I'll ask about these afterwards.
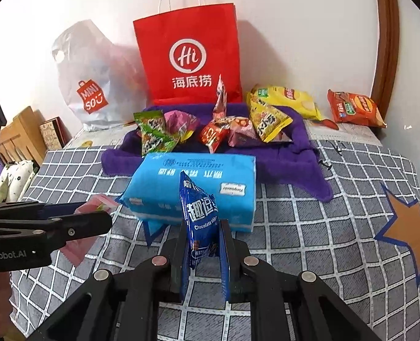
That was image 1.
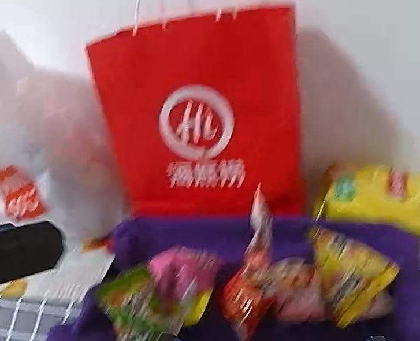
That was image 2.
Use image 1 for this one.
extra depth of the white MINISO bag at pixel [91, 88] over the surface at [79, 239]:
26.8 cm
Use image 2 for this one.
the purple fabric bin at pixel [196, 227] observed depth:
43.7 cm
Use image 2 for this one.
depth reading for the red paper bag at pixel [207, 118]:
39.2 cm
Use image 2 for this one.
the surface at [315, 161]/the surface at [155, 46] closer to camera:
the surface at [155, 46]
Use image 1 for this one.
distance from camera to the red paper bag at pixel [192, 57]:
36.4 cm
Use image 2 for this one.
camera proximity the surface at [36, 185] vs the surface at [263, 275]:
the surface at [263, 275]
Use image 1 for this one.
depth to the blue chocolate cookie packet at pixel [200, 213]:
10.0 cm
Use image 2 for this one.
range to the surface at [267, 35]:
32.6 cm
